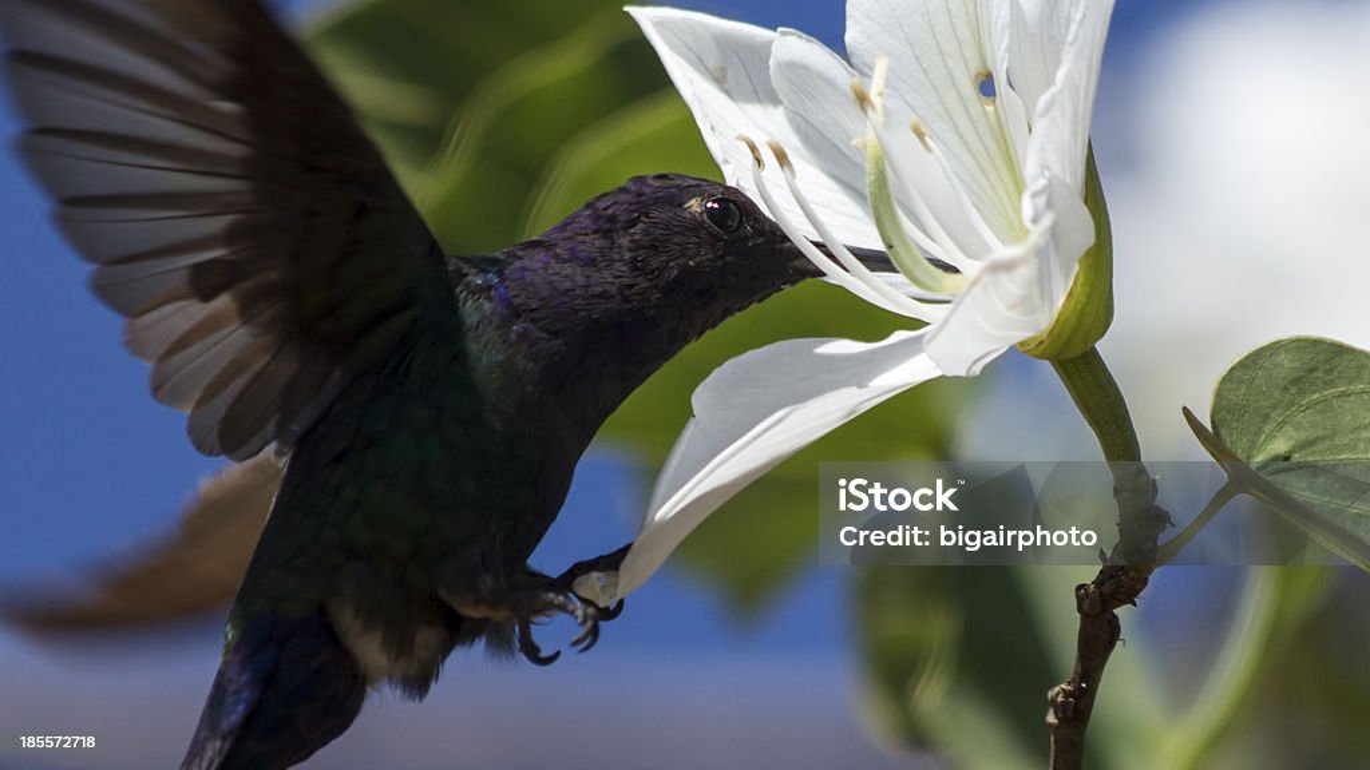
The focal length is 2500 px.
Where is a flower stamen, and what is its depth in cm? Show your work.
Position in the image: (810, 246)
Edges: (739, 138), (923, 320)
Apparent size = √((923 − 739)² + (320 − 138)²) = 259 px
Physical size ≈ 2.3 cm
Distance = focal length × physical size ÷ apparent size = 2500 × 2.3 ÷ 259 = 22.2 cm
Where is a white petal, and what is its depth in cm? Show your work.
Position in the image: (763, 428)
Edges: (596, 598), (919, 332)
Apparent size = √((919 − 596)² + (598 − 332)²) = 418 px
Physical size ≈ 3.5 cm
Distance = focal length × physical size ÷ apparent size = 2500 × 3.5 ÷ 418 = 20.9 cm
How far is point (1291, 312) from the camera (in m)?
0.291
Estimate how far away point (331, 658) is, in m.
0.249
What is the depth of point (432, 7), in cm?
29.1
